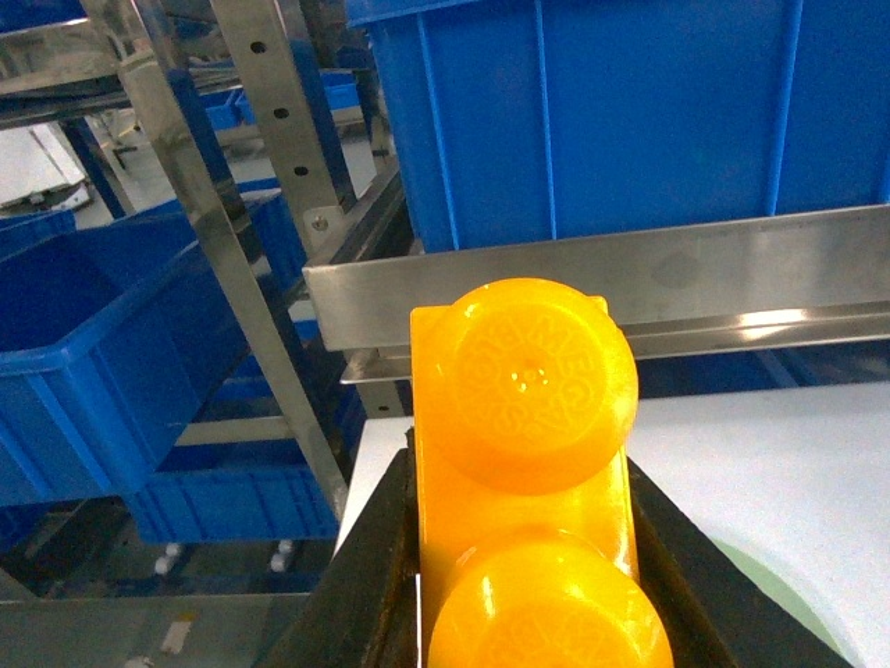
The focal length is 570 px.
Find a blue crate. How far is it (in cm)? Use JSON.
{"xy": [121, 334], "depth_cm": 54.1}
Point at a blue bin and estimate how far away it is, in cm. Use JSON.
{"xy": [32, 226], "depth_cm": 116.3}
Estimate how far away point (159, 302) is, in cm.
60.3
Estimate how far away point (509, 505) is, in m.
0.076
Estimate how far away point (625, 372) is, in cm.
7.0
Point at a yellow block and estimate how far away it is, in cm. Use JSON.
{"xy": [526, 372], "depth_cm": 6.9}
